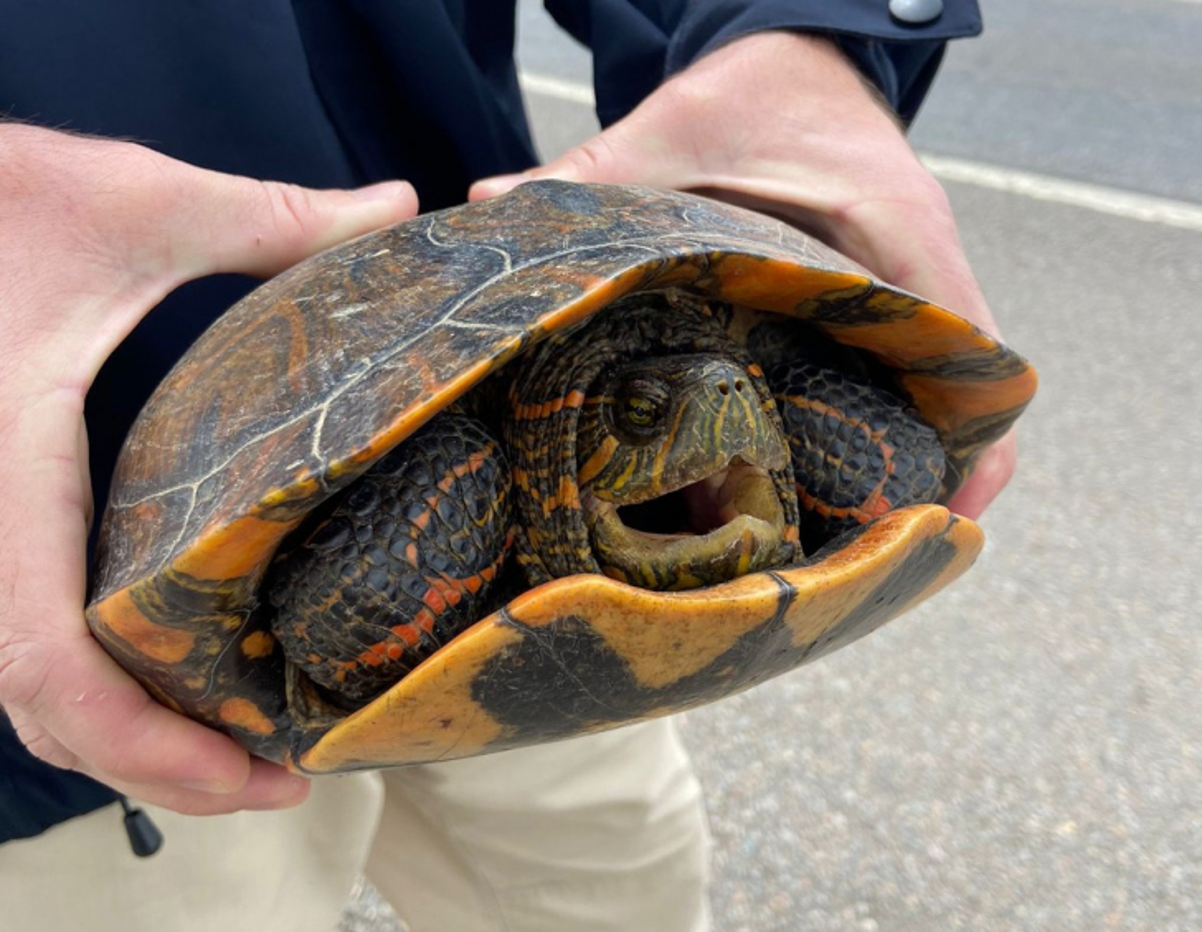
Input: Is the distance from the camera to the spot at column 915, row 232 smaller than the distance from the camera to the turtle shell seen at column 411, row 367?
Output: no
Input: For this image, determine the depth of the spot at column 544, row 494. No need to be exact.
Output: approx. 39 cm
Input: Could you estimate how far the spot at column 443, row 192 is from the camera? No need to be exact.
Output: approx. 49 cm
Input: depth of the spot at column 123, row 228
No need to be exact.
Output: approx. 39 cm
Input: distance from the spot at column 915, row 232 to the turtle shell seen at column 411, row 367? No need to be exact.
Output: approx. 15 cm
